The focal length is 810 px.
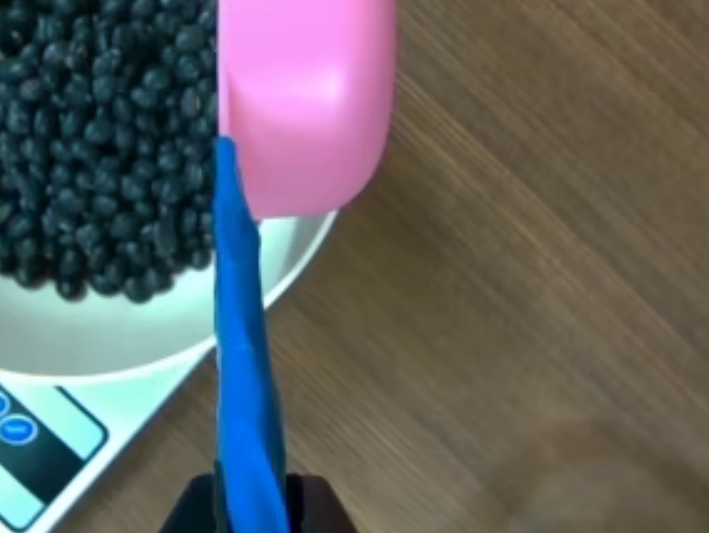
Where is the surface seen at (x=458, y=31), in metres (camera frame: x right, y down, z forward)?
(0.042, -0.098, 0.336)

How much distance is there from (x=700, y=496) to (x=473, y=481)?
93 millimetres

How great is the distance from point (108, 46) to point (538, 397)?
0.713 feet

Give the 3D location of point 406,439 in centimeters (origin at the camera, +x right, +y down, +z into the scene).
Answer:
(2.0, 7.0, 33.5)

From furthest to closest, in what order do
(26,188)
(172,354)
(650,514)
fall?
(650,514) → (26,188) → (172,354)

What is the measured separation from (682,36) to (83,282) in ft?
0.864

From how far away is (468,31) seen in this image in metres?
0.337

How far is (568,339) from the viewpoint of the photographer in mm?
343

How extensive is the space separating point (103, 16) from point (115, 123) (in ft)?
0.124

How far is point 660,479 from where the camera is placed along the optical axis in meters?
0.349

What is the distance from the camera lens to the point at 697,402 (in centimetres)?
35.1

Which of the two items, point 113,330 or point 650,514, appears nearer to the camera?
point 113,330

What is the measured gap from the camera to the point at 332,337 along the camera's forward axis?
0.331 metres

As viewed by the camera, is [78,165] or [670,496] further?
[670,496]

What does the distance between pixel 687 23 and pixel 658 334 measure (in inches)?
5.13

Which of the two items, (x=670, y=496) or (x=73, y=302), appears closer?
(x=73, y=302)

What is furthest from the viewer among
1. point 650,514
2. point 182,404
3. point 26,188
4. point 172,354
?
point 650,514

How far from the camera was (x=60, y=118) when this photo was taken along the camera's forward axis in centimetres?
25.6

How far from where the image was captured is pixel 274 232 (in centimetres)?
25.0

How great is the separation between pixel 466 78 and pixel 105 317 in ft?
0.574

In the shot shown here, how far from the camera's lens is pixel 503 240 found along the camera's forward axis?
34.0cm

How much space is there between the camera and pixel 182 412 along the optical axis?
1.063 ft

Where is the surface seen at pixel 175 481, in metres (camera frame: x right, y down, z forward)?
(-0.073, 0.086, 0.324)
